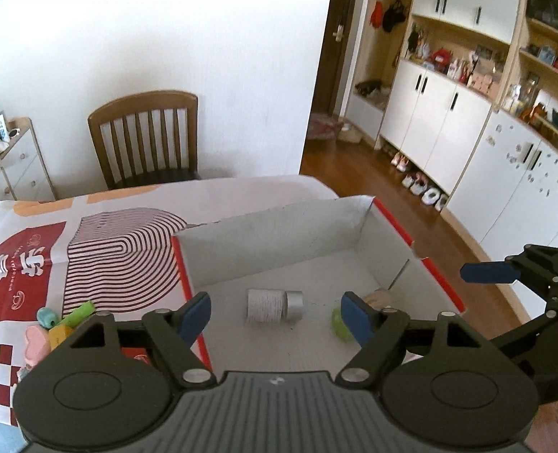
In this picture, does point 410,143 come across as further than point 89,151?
Yes

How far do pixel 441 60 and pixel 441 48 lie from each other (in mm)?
131

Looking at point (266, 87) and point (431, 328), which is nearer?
point (431, 328)

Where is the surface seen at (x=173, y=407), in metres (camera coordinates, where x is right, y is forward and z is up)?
(-0.023, 0.046, -0.040)

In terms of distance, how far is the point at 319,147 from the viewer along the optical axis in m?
2.40

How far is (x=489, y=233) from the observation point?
143.1 centimetres

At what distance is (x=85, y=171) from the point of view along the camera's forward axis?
1.00 m

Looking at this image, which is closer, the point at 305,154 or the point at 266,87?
the point at 266,87

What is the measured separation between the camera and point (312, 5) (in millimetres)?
828

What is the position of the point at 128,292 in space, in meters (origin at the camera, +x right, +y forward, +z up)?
(-0.212, 0.329, -0.092)

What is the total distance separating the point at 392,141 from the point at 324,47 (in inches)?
48.82

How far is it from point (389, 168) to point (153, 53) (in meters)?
2.14

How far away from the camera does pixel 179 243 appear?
0.28 m

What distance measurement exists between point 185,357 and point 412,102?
241.5 cm

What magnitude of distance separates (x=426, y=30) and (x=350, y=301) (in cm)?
268.3

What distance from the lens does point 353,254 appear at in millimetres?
433

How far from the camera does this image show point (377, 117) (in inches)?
93.73

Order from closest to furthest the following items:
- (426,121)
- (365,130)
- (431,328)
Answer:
(431,328) < (426,121) < (365,130)

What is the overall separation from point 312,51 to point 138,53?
0.72 meters

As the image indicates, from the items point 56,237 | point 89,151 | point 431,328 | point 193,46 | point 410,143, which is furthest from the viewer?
point 410,143

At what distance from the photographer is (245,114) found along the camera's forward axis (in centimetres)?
112.1

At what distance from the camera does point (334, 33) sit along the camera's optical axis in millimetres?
2276

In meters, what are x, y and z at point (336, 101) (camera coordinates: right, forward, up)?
(0.663, 2.836, 1.452)
